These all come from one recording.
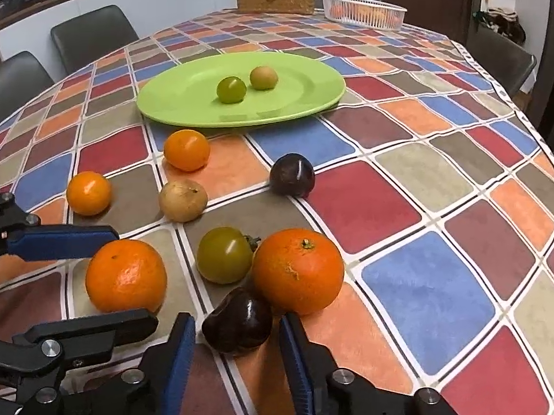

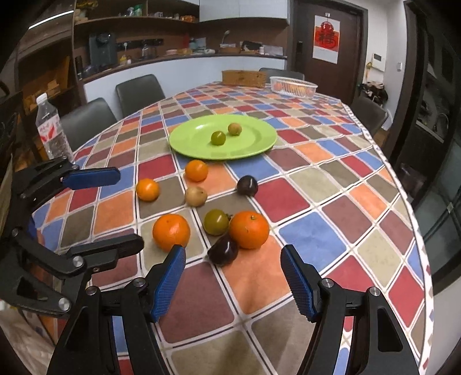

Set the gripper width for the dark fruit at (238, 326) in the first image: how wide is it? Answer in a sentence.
The real width of the dark fruit at (238, 326) in the first image is roughly 30mm.

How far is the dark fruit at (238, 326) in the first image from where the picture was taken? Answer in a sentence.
From where the picture was taken, the dark fruit at (238, 326) in the first image is about 113mm away.

